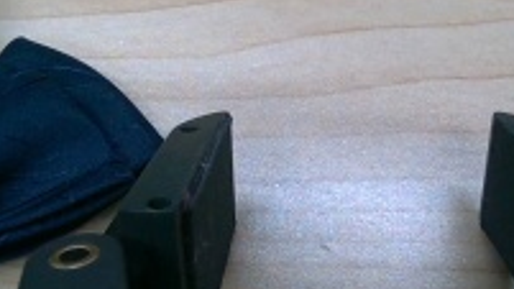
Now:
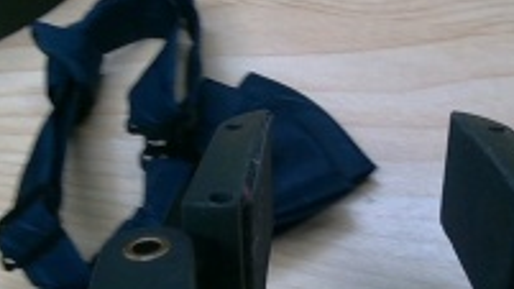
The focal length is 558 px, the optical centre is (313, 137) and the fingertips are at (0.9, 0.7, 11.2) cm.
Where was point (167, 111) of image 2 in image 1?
out of view
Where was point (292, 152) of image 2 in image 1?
[60, 137]
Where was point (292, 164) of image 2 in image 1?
[60, 153]
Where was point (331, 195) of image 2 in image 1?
[110, 190]
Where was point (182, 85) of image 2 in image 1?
out of view
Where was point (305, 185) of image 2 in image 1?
[77, 179]
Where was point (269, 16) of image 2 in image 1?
out of view
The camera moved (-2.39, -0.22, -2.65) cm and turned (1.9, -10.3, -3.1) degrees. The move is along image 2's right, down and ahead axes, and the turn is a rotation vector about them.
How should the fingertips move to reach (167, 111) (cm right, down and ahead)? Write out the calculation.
Match in image 1: out of view, so can't triangulate
Depth by eye ~ 13.1 cm
Right of the camera = (x - centre x) * depth / focal length = (167 - 313) * 13.1 / 558 = -3.4 cm
Down from the camera = (y - centre y) * depth / focal length = (111 - 137) * 13.1 / 558 = -0.6 cm
From the fingertips = (right, down, depth) - fingertips = (-3.4, -0.6, 13.1) - (0.9, 0.7, 11.2) = (-4.3, -1.3, 1.9) cm
Would the fingertips close on that exact spot? no
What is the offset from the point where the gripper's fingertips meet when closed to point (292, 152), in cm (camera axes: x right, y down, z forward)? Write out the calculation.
Match in image 1: (60, 137)
Lens distortion: small
Without the rotation = (60, 137) rotated by (-1.9, 10.3, 3.1) degrees = (173, 145)
Shift in x = 173 - 292 = -119 px
Pixels from centre = 173 - 313 = -140 px
Depth = (focal length * move right - pixels from centre * move ahead) / shift = (558 * (-2.39) - (-140) * (-2.65)) / (-119) = (-1333.62 - 371) / (-119) = -1704.62 / (-119) = 14.3 cm
Right of the camera = (x - centre x) * depth / focal length = (292 - 313) * 14.3 / 558 = -0.5 cm
Down from the camera = (y - centre y) * depth / focal length = (152 - 137) * 14.3 / 558 = 0.4 cm
From the fingertips = (right, down, depth) - fingertips = (-0.5, 0.4, 14.3) - (0.9, 0.7, 11.2) = (-1.4, -0.3, 3.1) cm
Would the fingertips close on that exact spot? no
